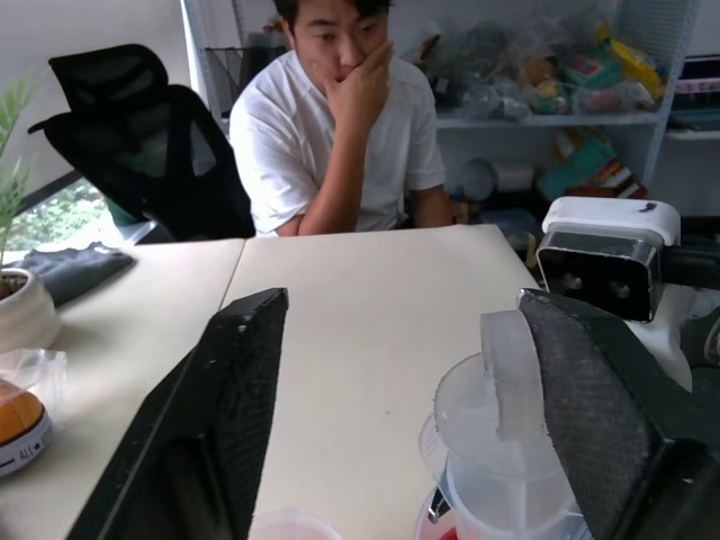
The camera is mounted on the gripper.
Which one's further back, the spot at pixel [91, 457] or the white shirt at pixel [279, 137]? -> I'd go with the white shirt at pixel [279, 137].
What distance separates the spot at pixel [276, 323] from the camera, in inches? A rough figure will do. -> It's roughly 4 in from the lens.
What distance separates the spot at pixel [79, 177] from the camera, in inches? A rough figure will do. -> It's roughly 46 in from the lens.
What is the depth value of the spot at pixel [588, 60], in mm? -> 1469 mm, roughly.
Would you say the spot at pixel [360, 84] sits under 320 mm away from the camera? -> no
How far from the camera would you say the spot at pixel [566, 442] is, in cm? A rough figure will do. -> It's 8 cm away.
